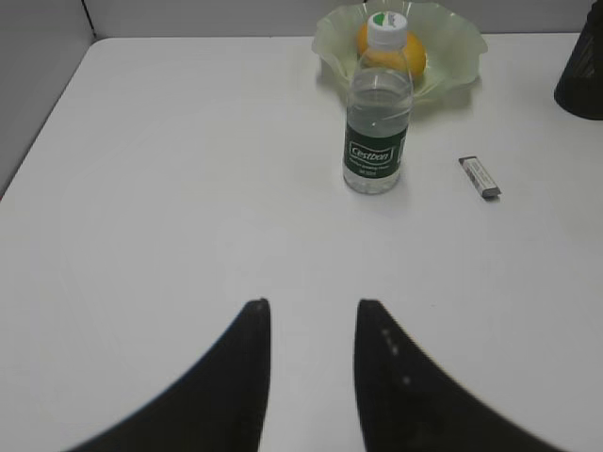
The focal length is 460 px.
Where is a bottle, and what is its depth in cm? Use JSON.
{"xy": [380, 98], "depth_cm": 39.4}
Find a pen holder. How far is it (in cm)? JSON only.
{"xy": [578, 93], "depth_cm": 54.7}
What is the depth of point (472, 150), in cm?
52.1
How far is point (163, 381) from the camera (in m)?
0.35
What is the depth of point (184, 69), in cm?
63.1
